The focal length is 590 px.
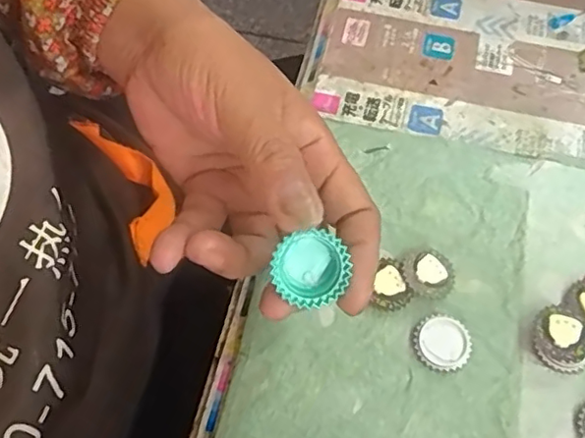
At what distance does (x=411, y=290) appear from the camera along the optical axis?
303mm

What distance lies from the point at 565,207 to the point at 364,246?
150 millimetres

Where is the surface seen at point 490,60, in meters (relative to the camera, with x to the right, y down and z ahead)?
(0.128, -0.103, 0.378)

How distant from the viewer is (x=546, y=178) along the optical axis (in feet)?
1.110

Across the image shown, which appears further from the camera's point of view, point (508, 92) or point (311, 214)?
point (508, 92)

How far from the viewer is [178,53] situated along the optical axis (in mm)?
246

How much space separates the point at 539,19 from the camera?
0.393 meters

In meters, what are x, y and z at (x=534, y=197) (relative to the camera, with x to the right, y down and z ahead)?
(0.138, -0.012, 0.333)

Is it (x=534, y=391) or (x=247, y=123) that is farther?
(x=534, y=391)

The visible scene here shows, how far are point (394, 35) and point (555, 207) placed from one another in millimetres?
151

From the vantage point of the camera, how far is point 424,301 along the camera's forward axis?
0.303 m

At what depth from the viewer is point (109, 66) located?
11.73 inches

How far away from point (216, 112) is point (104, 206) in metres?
0.156

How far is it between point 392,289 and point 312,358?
2.16 inches

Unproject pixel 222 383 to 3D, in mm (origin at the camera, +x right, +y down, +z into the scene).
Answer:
(-35, 83, 293)

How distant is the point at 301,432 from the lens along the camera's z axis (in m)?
0.279

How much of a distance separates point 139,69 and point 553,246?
0.235 meters

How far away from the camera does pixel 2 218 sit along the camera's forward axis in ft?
0.856

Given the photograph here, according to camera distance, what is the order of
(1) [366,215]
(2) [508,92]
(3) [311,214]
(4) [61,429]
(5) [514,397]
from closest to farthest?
(3) [311,214] → (1) [366,215] → (5) [514,397] → (4) [61,429] → (2) [508,92]

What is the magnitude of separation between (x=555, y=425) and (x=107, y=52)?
28.5cm

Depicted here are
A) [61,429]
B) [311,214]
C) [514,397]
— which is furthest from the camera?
[61,429]

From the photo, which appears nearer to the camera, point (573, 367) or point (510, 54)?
point (573, 367)

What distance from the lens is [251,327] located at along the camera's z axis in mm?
300
